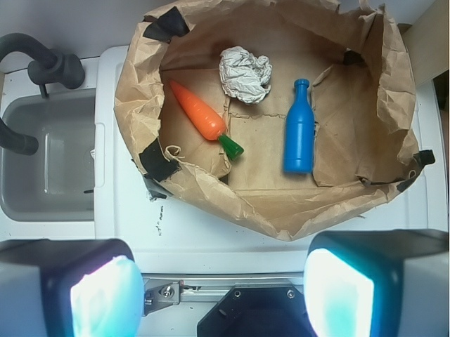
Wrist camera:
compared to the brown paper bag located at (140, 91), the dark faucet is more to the left in this shot.
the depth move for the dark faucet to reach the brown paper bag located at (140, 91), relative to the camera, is closer
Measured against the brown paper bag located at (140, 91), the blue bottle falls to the right in the image.
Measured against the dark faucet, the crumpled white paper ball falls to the right in the image.
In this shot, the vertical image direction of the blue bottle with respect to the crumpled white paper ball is down.
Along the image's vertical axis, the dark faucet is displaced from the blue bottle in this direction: up.
